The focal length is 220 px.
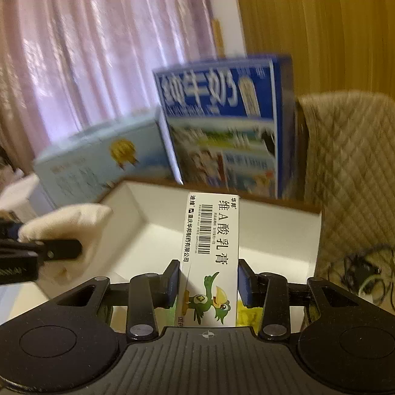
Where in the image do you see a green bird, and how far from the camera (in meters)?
(201, 299), 0.119 meters

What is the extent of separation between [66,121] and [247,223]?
141.3cm

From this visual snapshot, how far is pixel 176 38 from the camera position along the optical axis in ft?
3.230

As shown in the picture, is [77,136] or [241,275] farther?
[77,136]

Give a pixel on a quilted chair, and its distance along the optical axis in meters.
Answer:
[360,170], 0.428 meters

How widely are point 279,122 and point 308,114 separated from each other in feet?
0.434

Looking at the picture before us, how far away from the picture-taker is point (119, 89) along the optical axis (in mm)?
1168

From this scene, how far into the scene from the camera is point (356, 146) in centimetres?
40.3

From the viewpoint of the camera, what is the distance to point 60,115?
48.13 inches

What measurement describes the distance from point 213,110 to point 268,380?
35.9 cm

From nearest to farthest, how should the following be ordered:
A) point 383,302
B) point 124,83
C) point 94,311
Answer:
1. point 94,311
2. point 383,302
3. point 124,83

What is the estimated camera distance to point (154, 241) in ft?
1.377

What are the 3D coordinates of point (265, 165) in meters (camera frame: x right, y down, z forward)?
(0.109, -0.052, 0.356)

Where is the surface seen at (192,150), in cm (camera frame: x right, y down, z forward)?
(-0.9, -8.9, 42.6)

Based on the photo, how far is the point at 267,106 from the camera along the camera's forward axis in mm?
292

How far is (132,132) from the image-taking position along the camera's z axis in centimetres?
36.2

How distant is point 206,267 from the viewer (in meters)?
0.128

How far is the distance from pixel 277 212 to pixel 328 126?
0.831ft

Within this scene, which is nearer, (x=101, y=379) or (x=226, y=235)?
(x=101, y=379)
